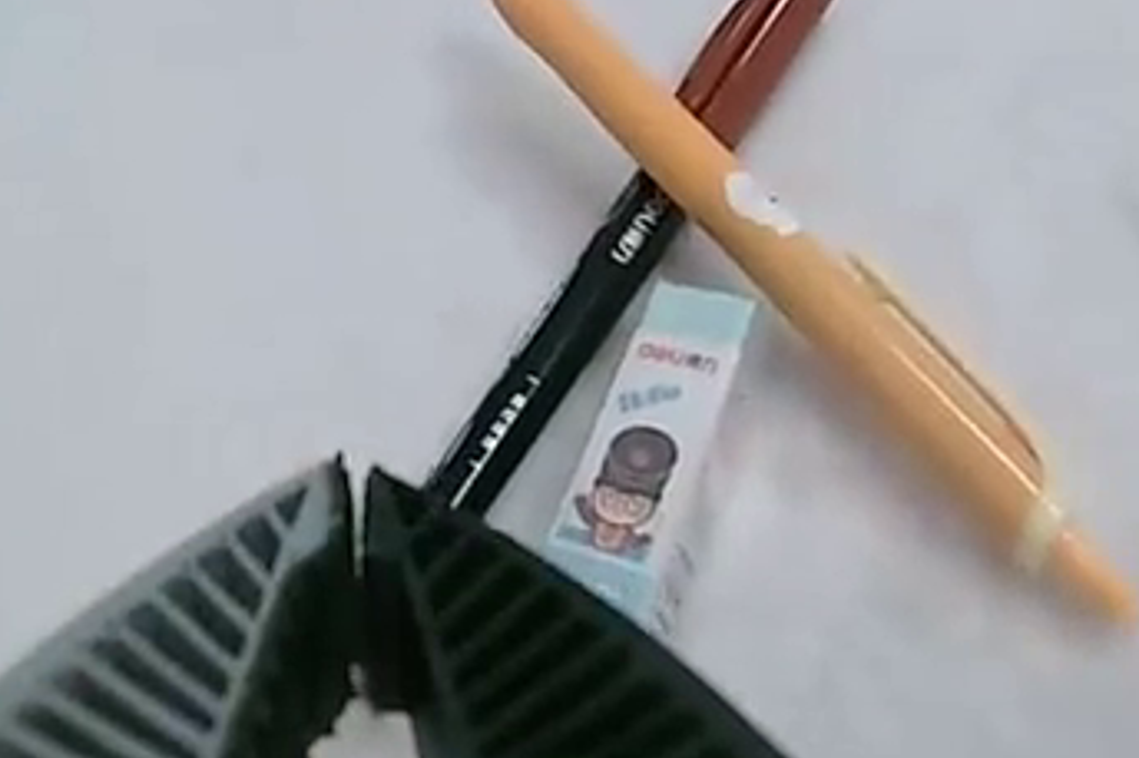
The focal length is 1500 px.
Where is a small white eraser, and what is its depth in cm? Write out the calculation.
Position in the image: (637, 511)
Endpoints: (597, 422), (707, 468)
Span in the image = √((707 - 597)² + (468 - 422)²) = 119 px
Real span ≈ 1.4 cm
Depth = focal length · real span / span in the image = 1500 · 1.4 / 119 = 17.6 cm
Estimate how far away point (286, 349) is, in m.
0.220
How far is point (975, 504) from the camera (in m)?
0.168
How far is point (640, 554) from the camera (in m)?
0.173
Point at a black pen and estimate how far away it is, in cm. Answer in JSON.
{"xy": [759, 31], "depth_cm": 20.7}
